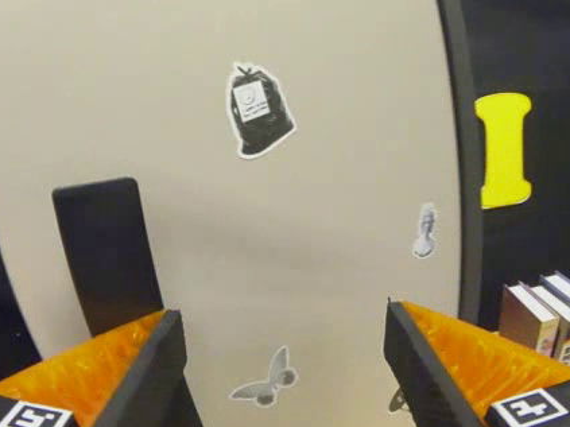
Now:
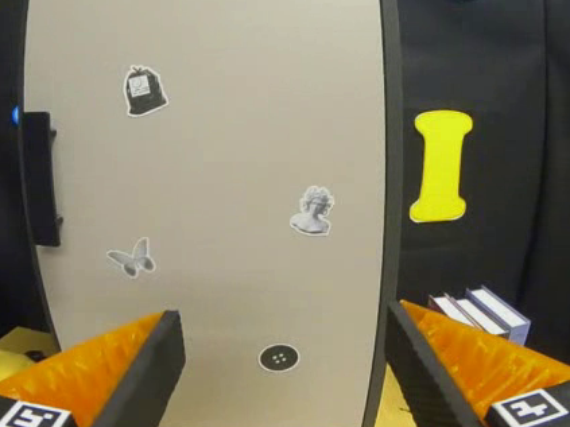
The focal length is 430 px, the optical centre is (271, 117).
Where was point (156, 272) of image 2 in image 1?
hidden
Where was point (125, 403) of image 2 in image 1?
on the gripper
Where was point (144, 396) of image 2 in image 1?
on the gripper
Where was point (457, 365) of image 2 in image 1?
on the gripper
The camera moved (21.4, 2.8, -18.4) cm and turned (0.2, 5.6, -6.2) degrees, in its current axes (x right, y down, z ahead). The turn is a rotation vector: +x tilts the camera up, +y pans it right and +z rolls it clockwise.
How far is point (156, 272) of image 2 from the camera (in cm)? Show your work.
Match in image 1: hidden, so can't triangulate
Depth ≈ 39.6 cm
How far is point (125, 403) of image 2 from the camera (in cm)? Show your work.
Match in image 1: it moves with the camera, so can't triangulate
Depth ≈ 8.4 cm
